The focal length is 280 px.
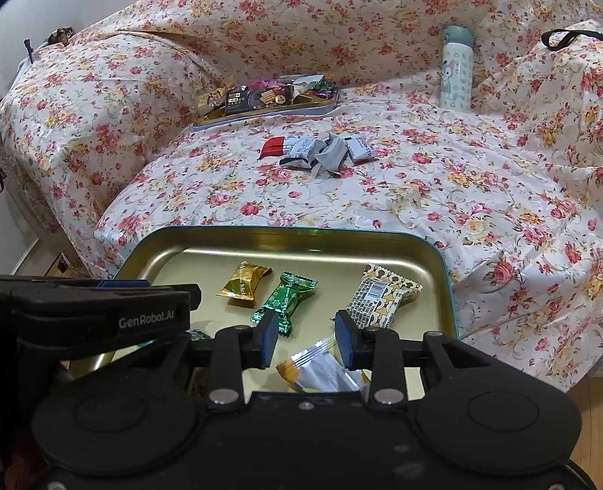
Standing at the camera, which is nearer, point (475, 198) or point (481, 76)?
point (475, 198)

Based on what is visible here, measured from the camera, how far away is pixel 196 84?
0.563 metres

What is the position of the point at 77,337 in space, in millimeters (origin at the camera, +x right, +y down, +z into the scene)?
(-72, 28, 62)

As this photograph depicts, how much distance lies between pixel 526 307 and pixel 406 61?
0.555 meters

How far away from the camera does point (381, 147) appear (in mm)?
374

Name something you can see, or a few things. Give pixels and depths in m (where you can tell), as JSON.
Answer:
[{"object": "gold candy", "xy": [243, 285], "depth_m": 0.240}, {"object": "silver-and-orange packet", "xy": [320, 369]}, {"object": "green candy", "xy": [285, 302], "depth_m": 0.220}]

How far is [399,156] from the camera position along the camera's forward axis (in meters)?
0.352

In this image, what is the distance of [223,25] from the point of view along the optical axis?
1.518 ft

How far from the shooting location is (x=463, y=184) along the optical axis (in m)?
0.294

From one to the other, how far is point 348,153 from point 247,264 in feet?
0.691

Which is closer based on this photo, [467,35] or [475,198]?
[475,198]

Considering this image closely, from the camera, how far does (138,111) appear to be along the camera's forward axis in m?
0.442

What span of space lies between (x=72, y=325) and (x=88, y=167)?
479 mm

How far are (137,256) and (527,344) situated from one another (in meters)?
0.444

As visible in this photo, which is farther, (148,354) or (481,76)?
(481,76)

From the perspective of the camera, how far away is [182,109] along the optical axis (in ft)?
1.811

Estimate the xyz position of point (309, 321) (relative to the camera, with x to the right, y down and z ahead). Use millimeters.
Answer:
(1, 60, 223)

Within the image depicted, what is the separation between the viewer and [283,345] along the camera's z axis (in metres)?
0.211
